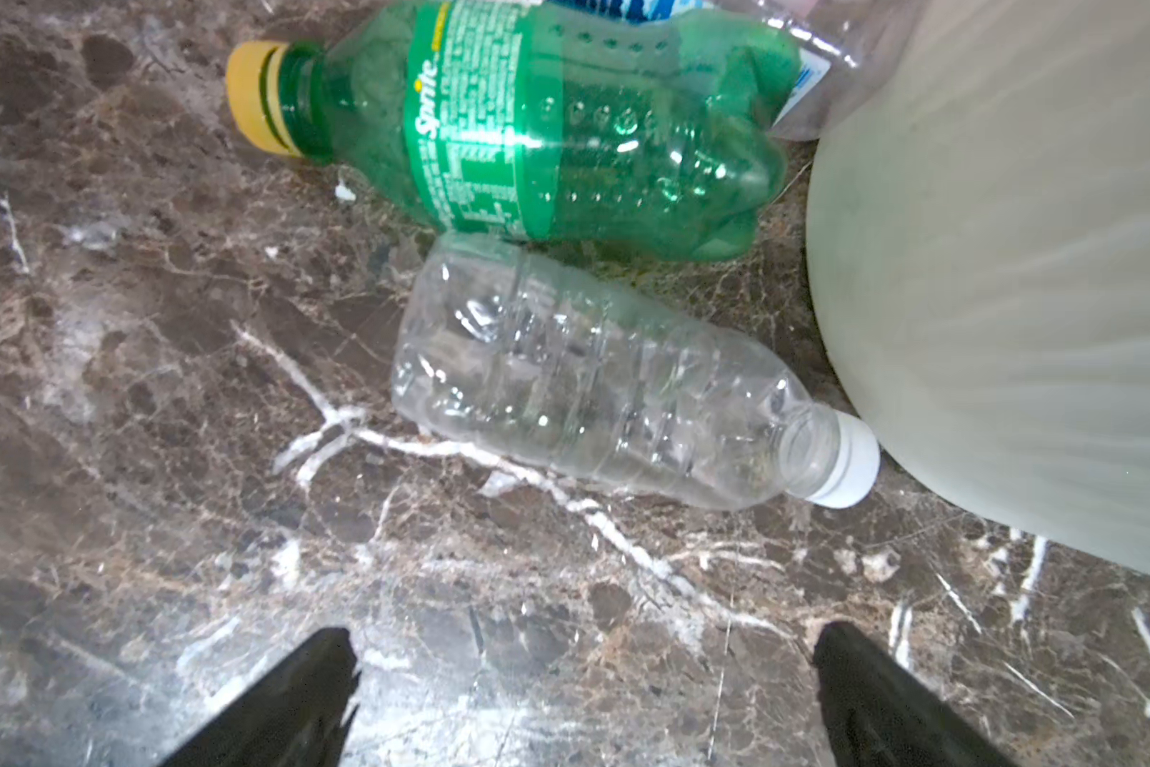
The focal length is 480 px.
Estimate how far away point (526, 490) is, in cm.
17.6
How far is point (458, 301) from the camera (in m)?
0.122
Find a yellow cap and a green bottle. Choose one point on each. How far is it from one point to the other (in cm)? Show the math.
Yellow cap: at (253, 63), depth ≈ 13.9 cm
Green bottle: at (535, 120), depth ≈ 11.8 cm
Gap across the image ≈ 8.8 cm
Depth gap = 13.9 - 11.8 = 2.1 cm
Straight-line distance = √(gap across the image² + depth gap²) = √(8.8² + 2.1²) = 9.0 cm
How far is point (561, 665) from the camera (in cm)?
17.6
